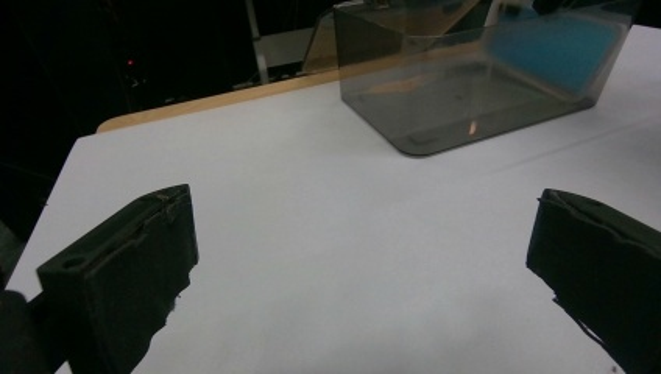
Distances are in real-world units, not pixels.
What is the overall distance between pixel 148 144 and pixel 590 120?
1.395 feet

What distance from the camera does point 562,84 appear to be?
293mm

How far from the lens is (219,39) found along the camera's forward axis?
142.9 cm

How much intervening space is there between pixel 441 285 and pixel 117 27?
60.50 inches

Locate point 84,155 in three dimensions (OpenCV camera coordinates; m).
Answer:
(-0.240, -0.031, 0.330)

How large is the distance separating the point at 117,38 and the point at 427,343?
5.119ft

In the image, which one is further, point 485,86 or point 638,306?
point 485,86

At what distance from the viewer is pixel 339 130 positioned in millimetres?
332

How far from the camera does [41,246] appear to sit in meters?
0.231

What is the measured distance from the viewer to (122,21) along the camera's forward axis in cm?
127.0

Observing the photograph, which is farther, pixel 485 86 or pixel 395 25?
pixel 395 25

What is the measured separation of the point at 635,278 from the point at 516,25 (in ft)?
0.779

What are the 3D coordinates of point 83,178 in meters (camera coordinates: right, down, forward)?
(-0.217, -0.007, 0.296)

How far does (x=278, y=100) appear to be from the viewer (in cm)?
39.8

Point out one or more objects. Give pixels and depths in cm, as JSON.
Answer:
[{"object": "table", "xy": [367, 257], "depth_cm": 20.5}, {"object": "box", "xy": [476, 77], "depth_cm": 25.6}]

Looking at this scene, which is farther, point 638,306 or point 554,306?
point 554,306

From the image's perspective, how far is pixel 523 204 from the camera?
0.232m

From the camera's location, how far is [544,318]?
0.546 ft
